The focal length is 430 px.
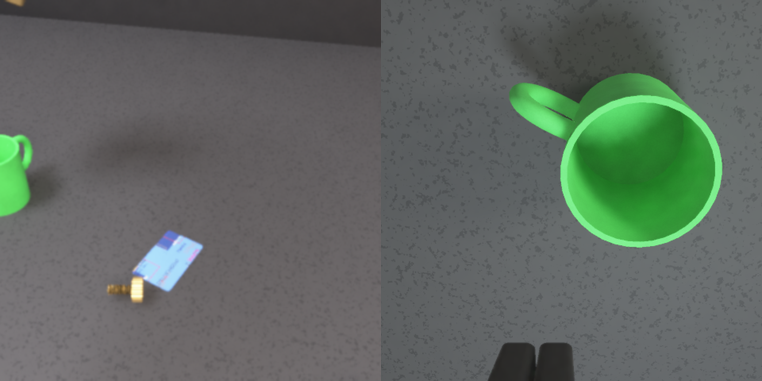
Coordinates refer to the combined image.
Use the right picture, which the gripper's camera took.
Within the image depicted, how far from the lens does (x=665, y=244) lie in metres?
0.305

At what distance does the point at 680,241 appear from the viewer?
304 mm

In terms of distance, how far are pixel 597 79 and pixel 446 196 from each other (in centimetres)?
13.2

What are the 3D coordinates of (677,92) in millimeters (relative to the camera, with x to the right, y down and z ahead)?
(66, -61, 266)

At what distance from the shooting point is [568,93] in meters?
0.270

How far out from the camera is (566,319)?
335 mm

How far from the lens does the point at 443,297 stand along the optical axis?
13.14 inches

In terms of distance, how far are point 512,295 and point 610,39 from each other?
0.197 m

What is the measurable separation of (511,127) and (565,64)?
0.174 feet

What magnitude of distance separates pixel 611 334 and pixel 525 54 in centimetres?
21.9

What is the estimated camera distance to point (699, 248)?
30.5 cm

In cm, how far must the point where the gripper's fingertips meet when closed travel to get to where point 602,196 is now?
16.5

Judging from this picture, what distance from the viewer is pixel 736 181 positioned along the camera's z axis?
11.21 inches

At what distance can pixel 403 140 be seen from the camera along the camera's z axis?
289mm

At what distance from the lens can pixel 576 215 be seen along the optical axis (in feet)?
0.684

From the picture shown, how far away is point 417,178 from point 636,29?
174 millimetres

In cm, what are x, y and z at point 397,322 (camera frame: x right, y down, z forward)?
(-13.8, 10.4, 34.5)

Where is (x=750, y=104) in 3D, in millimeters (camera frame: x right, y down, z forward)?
(112, -54, 266)

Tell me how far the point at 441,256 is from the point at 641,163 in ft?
0.529
